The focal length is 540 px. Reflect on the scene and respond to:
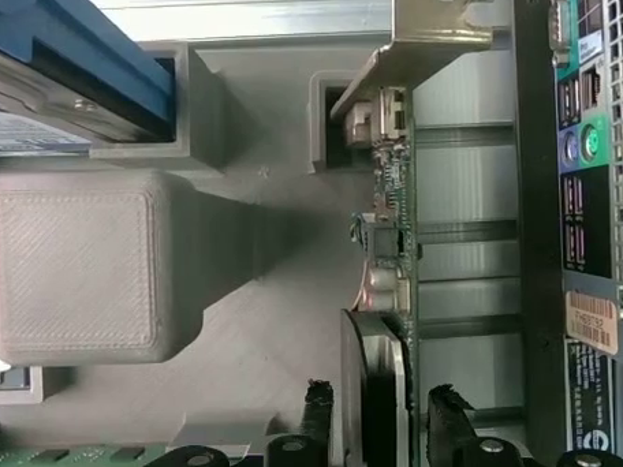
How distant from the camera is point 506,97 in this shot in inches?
8.57

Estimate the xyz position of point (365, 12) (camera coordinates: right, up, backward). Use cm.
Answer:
(2.2, 9.1, -22.1)

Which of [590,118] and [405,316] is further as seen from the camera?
[590,118]

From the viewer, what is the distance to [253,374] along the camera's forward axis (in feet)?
0.732

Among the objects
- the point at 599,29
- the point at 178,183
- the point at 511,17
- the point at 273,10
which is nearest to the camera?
the point at 178,183

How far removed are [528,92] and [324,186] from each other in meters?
0.087

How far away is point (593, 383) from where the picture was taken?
0.655 feet

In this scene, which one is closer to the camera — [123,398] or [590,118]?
[590,118]

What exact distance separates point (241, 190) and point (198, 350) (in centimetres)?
6.7

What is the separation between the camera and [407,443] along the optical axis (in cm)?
14.1

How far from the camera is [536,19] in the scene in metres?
0.198

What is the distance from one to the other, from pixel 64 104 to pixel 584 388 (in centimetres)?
20.0

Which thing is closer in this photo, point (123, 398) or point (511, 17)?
point (511, 17)

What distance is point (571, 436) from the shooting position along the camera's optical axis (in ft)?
0.661

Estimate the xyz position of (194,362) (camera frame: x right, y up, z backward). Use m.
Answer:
(-0.047, -0.053, -0.224)

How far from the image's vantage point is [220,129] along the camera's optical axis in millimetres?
215

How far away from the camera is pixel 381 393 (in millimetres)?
142

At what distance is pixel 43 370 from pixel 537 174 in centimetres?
20.4

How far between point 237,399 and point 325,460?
0.135 m

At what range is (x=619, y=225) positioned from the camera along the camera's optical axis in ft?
0.523

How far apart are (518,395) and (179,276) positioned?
18.5 centimetres

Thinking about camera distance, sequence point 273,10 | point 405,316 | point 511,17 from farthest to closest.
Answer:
point 273,10, point 511,17, point 405,316

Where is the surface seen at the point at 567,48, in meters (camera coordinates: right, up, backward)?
(0.092, 0.067, -0.185)
